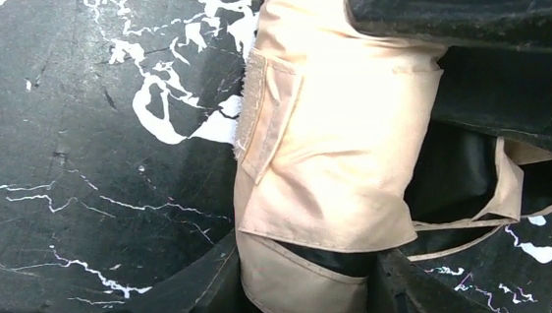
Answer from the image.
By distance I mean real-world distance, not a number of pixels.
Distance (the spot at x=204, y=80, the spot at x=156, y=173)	3 cm
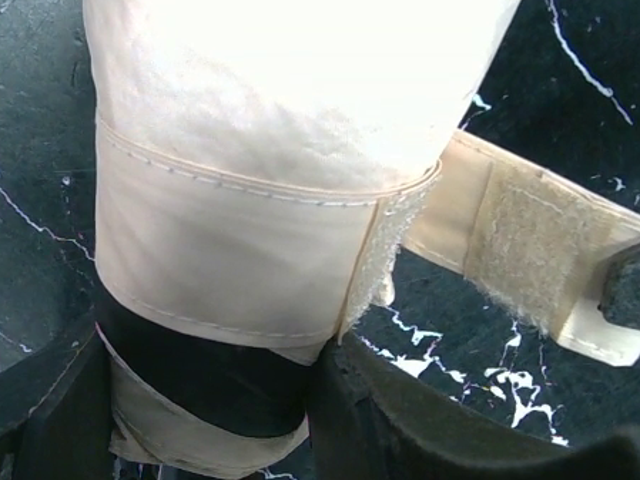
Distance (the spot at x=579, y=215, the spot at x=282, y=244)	5 cm
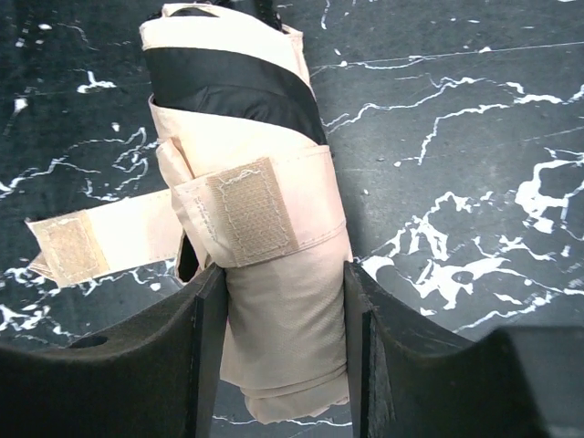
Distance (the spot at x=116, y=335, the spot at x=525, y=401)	7 cm
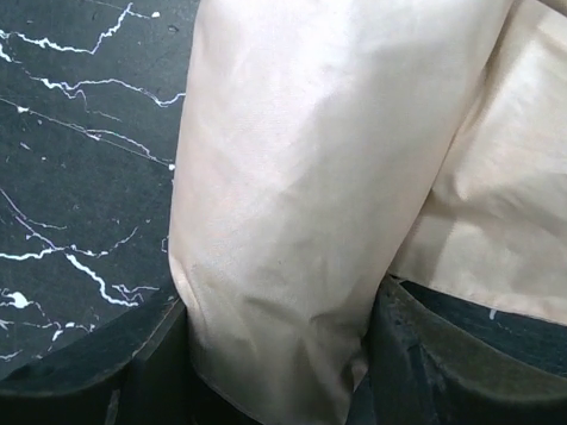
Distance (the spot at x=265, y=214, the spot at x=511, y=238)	6 cm
